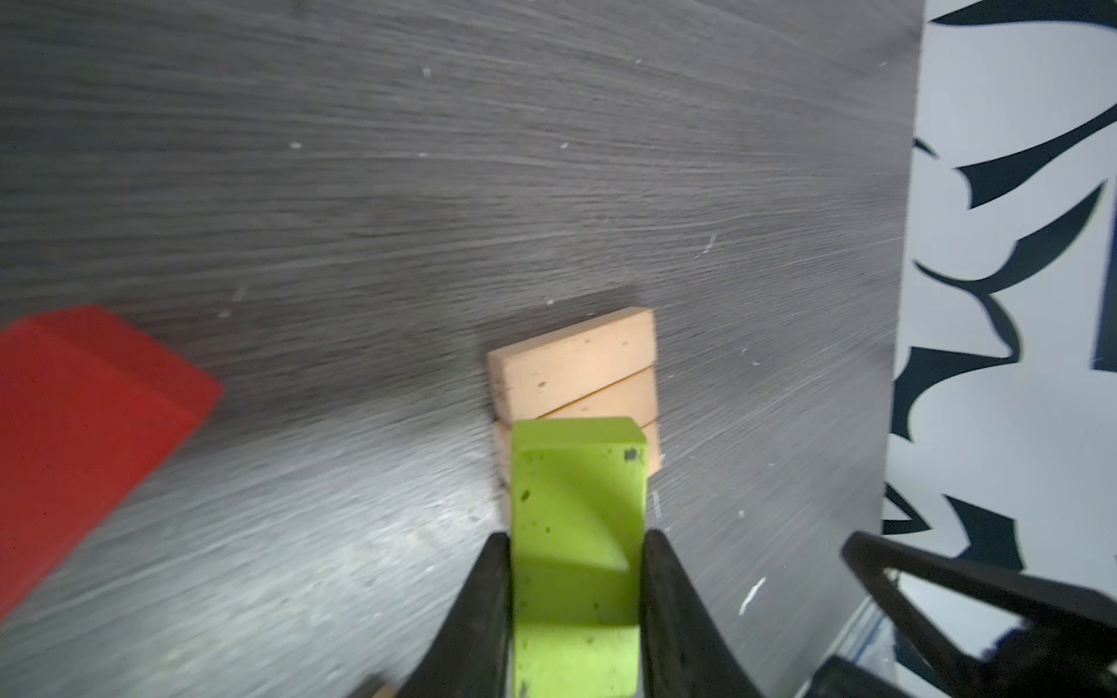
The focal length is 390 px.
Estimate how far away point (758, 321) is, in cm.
25.4
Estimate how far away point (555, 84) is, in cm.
14.9
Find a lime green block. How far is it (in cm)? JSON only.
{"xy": [579, 461], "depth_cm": 7.8}
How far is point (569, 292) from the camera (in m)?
0.16
